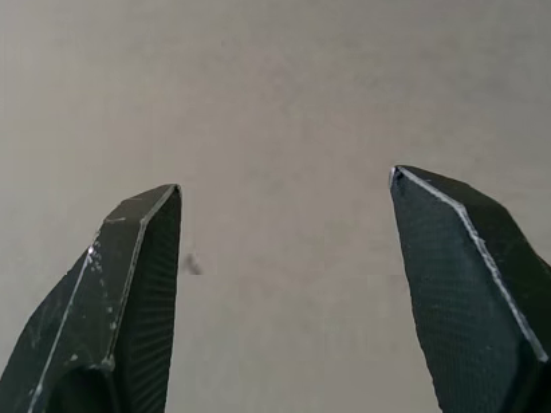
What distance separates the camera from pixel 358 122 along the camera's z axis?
0.224m

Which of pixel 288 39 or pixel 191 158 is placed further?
pixel 288 39

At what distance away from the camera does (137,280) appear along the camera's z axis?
6.9cm

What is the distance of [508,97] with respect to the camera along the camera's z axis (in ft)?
0.761

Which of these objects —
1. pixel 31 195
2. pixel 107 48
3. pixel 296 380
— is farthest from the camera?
pixel 107 48

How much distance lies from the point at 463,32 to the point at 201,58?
129mm

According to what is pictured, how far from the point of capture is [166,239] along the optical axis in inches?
3.41

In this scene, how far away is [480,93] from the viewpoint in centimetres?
23.4

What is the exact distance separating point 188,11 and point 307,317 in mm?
186

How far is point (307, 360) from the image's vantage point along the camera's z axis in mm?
159

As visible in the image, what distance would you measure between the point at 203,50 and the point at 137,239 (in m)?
0.203

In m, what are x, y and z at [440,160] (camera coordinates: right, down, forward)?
(0.064, -0.018, 0.211)

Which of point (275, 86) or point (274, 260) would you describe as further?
point (275, 86)

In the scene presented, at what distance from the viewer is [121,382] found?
62 millimetres

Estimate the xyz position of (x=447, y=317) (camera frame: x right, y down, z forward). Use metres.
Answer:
(0.025, 0.016, 0.081)

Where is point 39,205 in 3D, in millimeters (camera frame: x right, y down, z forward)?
(-92, 0, 199)

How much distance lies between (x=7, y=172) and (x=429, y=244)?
18.4cm

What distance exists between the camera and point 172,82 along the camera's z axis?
244mm

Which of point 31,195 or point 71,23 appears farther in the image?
point 71,23

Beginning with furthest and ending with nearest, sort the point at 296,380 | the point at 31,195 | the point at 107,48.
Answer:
1. the point at 107,48
2. the point at 31,195
3. the point at 296,380

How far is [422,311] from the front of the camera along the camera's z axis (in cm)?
9.3

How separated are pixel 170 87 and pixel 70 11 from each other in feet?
0.301
